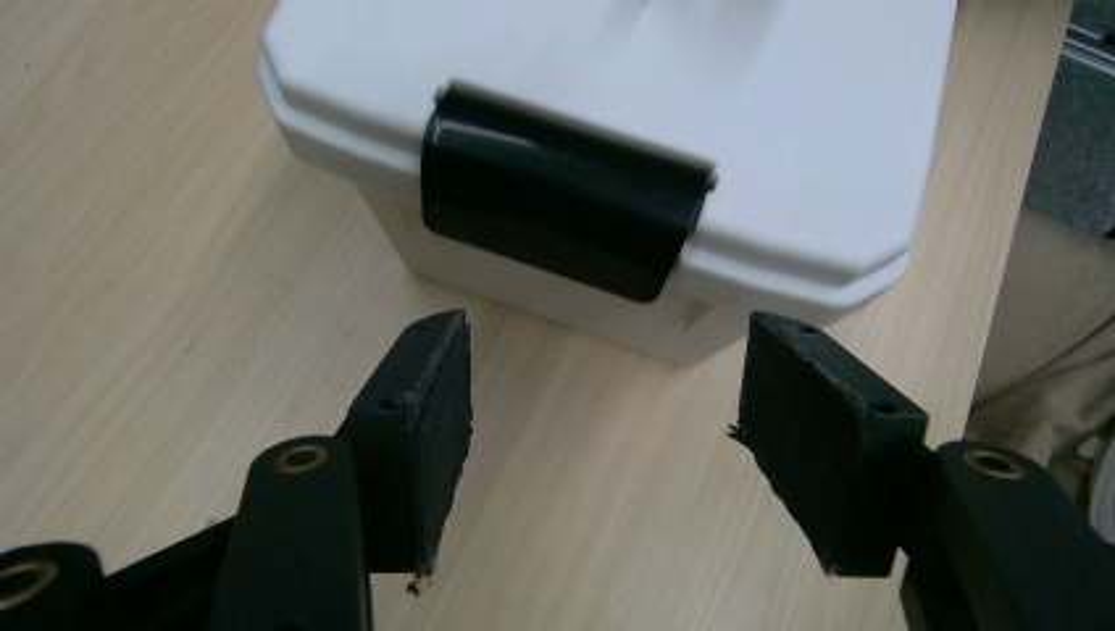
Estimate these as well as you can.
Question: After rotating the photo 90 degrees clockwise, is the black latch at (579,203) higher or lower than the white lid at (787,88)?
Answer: higher

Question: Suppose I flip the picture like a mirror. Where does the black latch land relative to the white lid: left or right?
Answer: right

